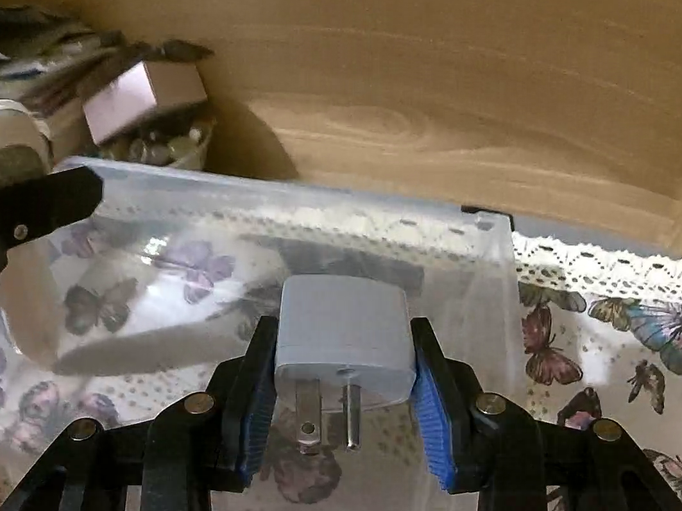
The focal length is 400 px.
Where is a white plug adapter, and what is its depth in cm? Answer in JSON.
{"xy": [346, 353], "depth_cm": 9.4}
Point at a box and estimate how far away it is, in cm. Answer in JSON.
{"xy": [153, 87], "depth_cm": 23.4}
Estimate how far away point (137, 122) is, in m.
0.25
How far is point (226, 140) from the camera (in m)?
0.33
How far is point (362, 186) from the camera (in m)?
0.33
